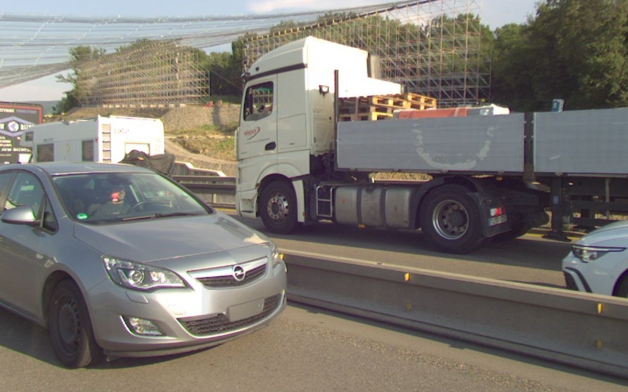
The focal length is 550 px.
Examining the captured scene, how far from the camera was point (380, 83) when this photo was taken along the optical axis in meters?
10.9

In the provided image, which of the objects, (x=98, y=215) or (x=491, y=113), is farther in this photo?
(x=491, y=113)

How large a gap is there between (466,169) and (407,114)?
1596 mm

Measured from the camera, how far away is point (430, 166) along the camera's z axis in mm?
8536

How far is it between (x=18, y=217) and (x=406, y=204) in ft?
19.1

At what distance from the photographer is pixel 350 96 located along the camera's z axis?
379 inches

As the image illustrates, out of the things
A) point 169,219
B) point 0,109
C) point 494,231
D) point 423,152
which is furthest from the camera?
point 0,109

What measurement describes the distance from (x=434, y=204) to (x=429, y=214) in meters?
0.16

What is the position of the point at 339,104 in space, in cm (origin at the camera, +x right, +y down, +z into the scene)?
(46, -157, 963)

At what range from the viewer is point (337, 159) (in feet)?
33.3

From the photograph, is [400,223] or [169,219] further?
[400,223]

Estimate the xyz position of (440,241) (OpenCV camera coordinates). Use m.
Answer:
(1.94, 0.67, 8.53)

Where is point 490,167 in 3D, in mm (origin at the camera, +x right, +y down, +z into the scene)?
(2550, -403, 7951)

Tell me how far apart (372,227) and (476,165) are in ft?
7.54

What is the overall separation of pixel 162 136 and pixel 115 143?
5.47ft

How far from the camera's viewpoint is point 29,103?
23.3 metres

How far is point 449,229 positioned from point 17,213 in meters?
6.13

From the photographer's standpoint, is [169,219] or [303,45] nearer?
[169,219]

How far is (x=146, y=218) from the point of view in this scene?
17.5ft

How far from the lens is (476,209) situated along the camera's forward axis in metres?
8.13

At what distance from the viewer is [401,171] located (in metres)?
8.85

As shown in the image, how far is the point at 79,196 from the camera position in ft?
21.9

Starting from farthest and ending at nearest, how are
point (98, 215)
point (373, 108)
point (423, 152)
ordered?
point (373, 108)
point (423, 152)
point (98, 215)
